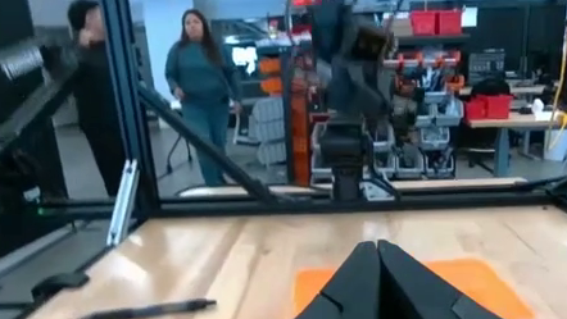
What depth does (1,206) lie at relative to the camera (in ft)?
2.63

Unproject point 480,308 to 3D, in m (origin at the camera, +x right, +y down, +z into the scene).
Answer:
(0.032, 0.025, 0.063)

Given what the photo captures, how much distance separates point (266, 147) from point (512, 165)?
2066mm

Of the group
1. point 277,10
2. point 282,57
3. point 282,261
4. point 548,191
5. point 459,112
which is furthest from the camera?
point 277,10

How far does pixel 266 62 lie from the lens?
8.793 ft

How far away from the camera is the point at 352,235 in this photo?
2.020 ft

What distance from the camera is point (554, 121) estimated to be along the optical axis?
6.431 ft

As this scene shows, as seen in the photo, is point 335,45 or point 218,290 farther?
point 335,45

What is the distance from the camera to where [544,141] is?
325.0cm

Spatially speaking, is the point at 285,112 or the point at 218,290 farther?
the point at 285,112

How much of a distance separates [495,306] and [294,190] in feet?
1.58

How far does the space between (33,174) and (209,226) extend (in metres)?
0.35

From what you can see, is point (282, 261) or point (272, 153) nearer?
point (282, 261)

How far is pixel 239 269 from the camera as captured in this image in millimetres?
539

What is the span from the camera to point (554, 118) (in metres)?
1.96

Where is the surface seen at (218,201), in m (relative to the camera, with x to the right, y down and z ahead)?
(-0.116, 0.079, 0.777)

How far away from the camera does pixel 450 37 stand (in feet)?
6.62

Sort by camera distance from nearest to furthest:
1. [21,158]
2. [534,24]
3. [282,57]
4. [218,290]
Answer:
[218,290], [21,158], [282,57], [534,24]

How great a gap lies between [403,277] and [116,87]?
0.72 meters

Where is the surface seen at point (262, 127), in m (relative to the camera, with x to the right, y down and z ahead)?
(-0.127, -0.205, 2.758)

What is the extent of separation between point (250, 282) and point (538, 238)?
0.40 metres

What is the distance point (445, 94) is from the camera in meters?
2.07

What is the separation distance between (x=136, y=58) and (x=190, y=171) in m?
3.04
